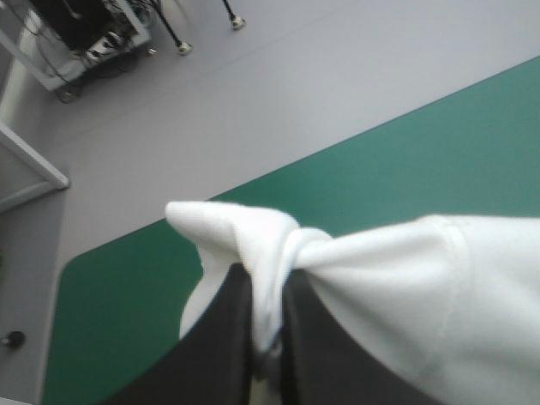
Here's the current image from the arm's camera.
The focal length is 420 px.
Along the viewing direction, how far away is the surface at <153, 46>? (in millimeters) 2609 millimeters
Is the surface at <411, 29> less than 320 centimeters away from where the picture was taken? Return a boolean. true
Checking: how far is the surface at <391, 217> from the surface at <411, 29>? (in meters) 1.48 meters
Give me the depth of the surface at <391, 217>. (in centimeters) 56 centimeters
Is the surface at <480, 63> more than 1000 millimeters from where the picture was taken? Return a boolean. true
